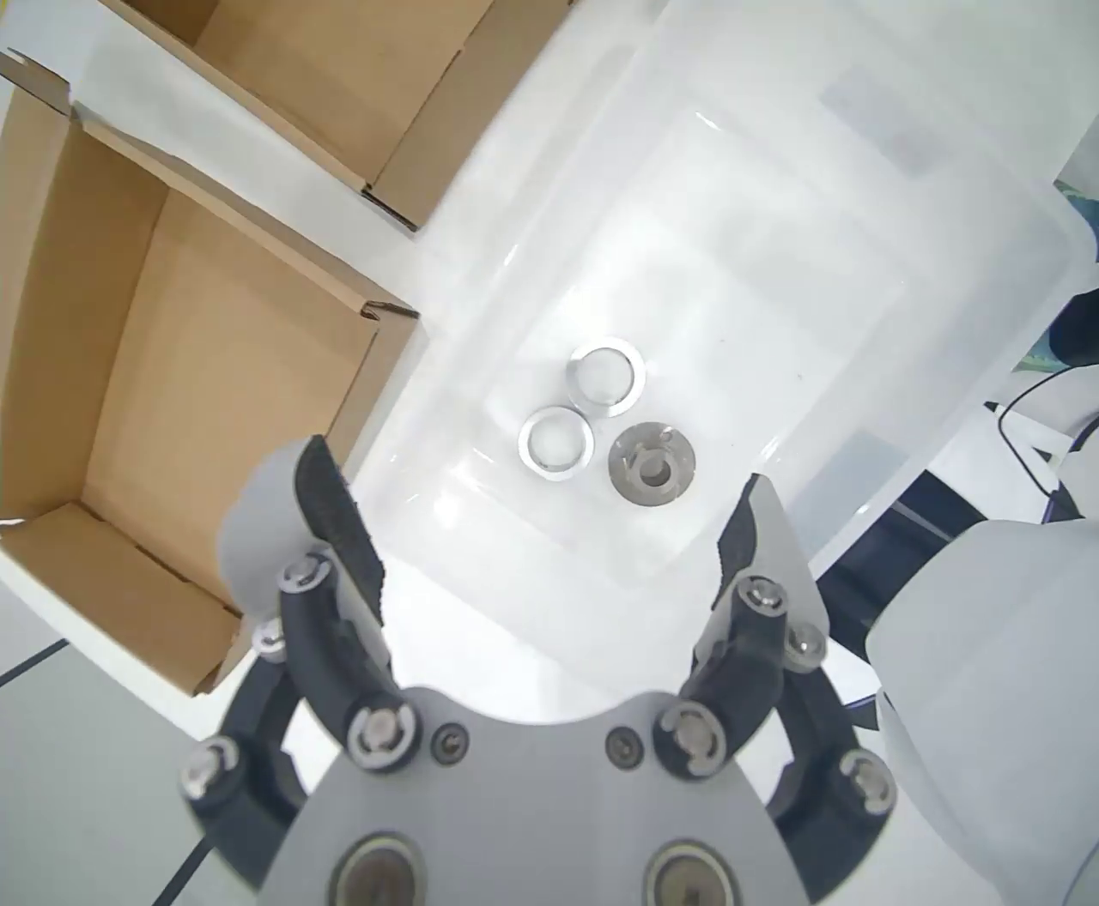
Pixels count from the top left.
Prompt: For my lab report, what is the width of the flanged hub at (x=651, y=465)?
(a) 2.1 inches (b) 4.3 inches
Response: a

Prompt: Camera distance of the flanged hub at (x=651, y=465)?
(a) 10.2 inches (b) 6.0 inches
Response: a

